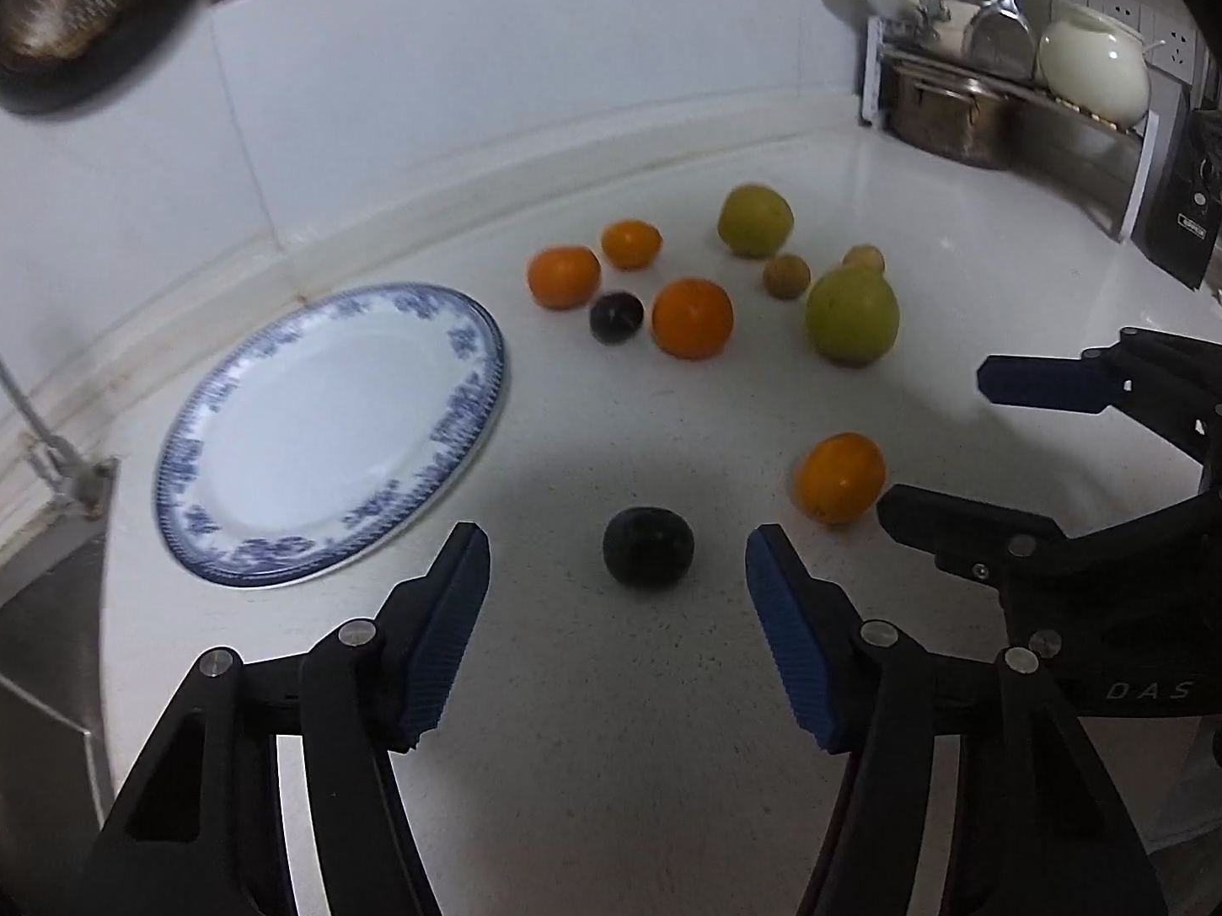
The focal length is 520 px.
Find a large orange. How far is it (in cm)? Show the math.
Position in the image: (691, 317)
Edges: (650, 319), (734, 319)
Size in pixels = 734 - 650 = 84 px
Physical size ~ 4.1 cm
Depth = focal length * physical size / size in pixels = 520 * 4.1 / 84 = 25.4 cm
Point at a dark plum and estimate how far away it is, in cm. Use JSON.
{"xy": [647, 548], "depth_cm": 16.2}
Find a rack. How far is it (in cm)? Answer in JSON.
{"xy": [1001, 89], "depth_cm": 39.4}
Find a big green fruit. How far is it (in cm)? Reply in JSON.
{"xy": [853, 315], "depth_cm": 21.9}
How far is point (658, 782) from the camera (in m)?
0.124
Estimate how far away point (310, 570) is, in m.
0.170
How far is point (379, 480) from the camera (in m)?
0.211
